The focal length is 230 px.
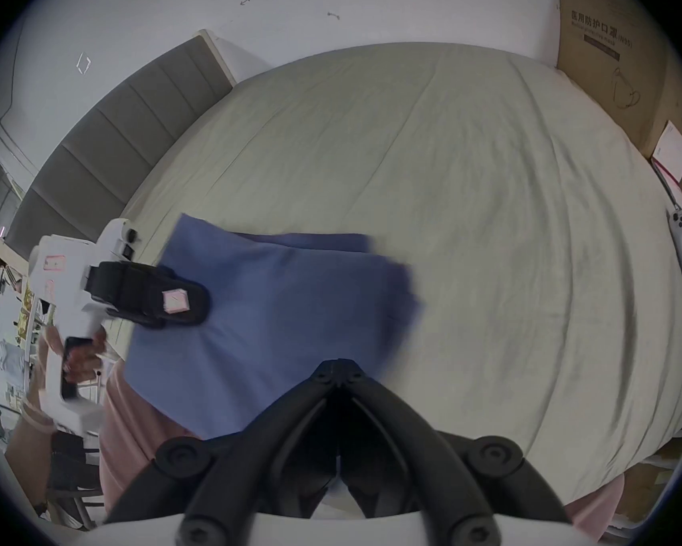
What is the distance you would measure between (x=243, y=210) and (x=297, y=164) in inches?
3.67

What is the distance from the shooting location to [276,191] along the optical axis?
262 millimetres

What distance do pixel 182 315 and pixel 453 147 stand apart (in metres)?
0.343

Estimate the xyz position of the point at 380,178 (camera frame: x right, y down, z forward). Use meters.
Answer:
(0.043, -0.101, 0.228)

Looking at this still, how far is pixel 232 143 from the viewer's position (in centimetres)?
37.7

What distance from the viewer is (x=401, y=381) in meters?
0.144

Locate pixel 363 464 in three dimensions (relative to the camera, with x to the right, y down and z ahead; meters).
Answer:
(0.009, 0.071, 0.065)

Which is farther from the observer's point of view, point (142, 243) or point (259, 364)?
point (142, 243)

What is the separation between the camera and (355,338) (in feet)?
0.519

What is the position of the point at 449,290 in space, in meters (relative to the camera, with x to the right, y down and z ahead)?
(0.083, 0.013, 0.162)

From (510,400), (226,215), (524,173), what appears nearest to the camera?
(510,400)

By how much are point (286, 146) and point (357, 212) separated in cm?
19.0

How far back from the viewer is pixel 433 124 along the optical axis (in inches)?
9.91

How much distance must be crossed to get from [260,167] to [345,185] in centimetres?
15.2

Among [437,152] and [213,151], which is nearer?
[437,152]

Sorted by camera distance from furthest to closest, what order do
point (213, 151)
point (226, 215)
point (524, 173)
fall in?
point (213, 151)
point (226, 215)
point (524, 173)

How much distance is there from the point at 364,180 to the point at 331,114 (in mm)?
197

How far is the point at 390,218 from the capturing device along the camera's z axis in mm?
202

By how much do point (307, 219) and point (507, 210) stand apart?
7.92 inches

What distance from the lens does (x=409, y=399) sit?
13.7 cm

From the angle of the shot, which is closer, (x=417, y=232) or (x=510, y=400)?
(x=510, y=400)

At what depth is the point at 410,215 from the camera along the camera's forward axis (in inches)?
7.82

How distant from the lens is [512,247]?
0.160 m
